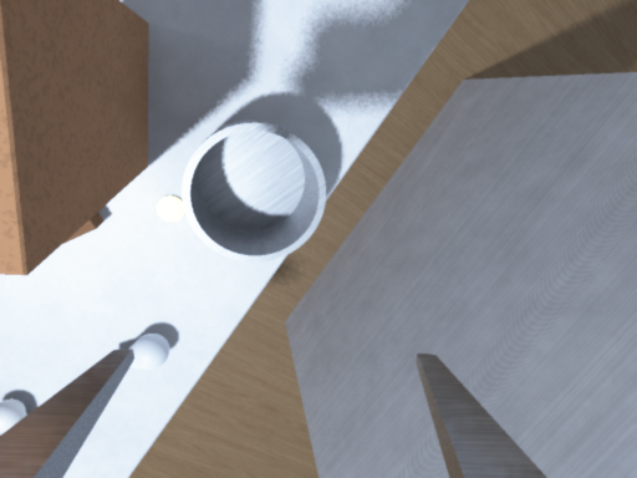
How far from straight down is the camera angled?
23°.
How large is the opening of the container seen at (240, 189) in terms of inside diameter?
8.0 centimeters.
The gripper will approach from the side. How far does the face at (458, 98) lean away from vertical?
1°.
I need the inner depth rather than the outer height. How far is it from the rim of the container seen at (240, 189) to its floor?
4.8 centimeters.
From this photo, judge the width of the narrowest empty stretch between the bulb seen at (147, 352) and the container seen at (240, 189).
9.9 centimeters.
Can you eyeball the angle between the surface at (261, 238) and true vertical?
3°.
